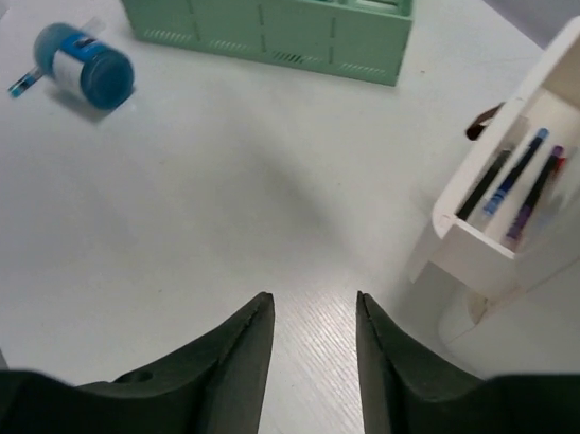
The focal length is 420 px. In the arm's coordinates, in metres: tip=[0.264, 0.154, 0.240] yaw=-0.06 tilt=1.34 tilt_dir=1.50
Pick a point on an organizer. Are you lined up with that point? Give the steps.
Organizer: pixel (343, 36)
Going straight down, the gripper lands at: (304, 391)
Gap right in the picture ~ 0.026 m
Gap up in the picture ~ 0.367 m
Picture right, in the arm's axes = (cos(yaw), sin(yaw)) = (cos(-0.06), sin(-0.06)) = (0.998, -0.060)
Picture up, in the arm's axes = (-sin(yaw), cos(yaw)) = (0.060, 0.998)
Move = gap right * picture right + gap up * picture up = 0.026 * (0.998, -0.060) + 0.367 * (0.060, 0.998) = (0.048, 0.365) m
Target = tip + move = (0.264, 0.154) + (0.048, 0.365) = (0.312, 0.519) m
Length of the move = sqrt(0.048**2 + 0.365**2) = 0.368 m
Lined up (within 0.02 m)? 0.368 >= 0.02, so no
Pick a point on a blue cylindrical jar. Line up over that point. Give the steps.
Blue cylindrical jar: pixel (83, 65)
Going straight down, the gripper lands at: (304, 391)
Gap right in the picture ~ -0.231 m
Gap up in the picture ~ 0.295 m
Picture right, in the arm's axes = (cos(yaw), sin(yaw)) = (cos(-0.06), sin(-0.06)) = (0.998, -0.060)
Picture up, in the arm's axes = (-sin(yaw), cos(yaw)) = (0.060, 0.998)
Move = gap right * picture right + gap up * picture up = -0.231 * (0.998, -0.060) + 0.295 * (0.060, 0.998) = (-0.213, 0.308) m
Target = tip + move = (0.264, 0.154) + (-0.213, 0.308) = (0.051, 0.462) m
Length of the move = sqrt((-0.213)**2 + 0.308**2) = 0.374 m
Lined up already (within 0.02 m)? 0.374 >= 0.02, so no
